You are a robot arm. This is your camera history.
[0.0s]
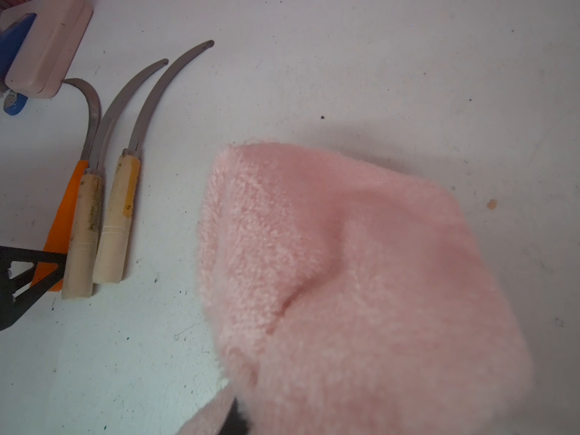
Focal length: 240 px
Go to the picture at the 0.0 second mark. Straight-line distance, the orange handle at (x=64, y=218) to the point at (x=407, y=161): 373 millimetres.
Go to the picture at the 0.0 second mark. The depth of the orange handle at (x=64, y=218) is 280 millimetres.
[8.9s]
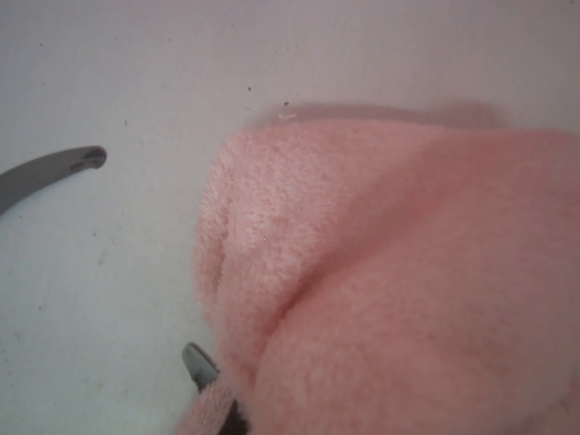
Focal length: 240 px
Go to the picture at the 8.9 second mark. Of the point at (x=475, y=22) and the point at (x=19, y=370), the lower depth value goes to the point at (x=19, y=370).
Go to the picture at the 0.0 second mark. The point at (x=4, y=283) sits 205 millimetres from the camera.
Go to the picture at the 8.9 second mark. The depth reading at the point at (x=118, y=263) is 110 millimetres.
